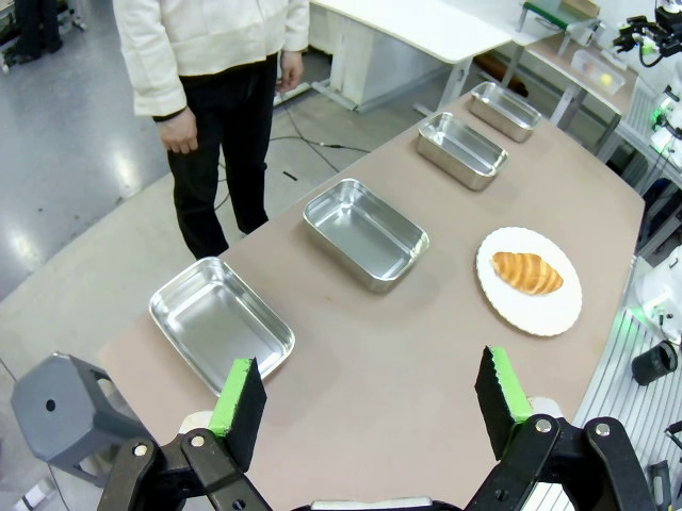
Input: Estimate the true distance between the spot at pixel (247, 32) and the spot at pixel (310, 347).
(A) 67.2 centimeters
(B) 98.1 centimeters
Output: A
Input: Compared with the spot at pixel (588, 445), is the spot at pixel (198, 382) closer to the camera?
(A) Yes
(B) No
Output: B
Input: Give me the depth of the spot at pixel (247, 32).
(A) 255.4 centimeters
(B) 478.7 centimeters
(C) 136.3 centimeters
(D) 72.7 centimeters
Output: D
Input: Now determine: the spot at pixel (649, 190) or the spot at pixel (503, 129), which is farther from the camera?
(A) the spot at pixel (649, 190)
(B) the spot at pixel (503, 129)
Output: A
Input: Which of the spot at pixel (593, 162) and the spot at pixel (310, 347) is at the front, depth-wise?
(A) the spot at pixel (310, 347)
(B) the spot at pixel (593, 162)
Output: A
Input: Find the real distance, not the image one, between the spot at pixel (198, 382) and the spot at pixel (503, 129).
(A) 87.0 centimeters
(B) 40.2 centimeters
Output: A
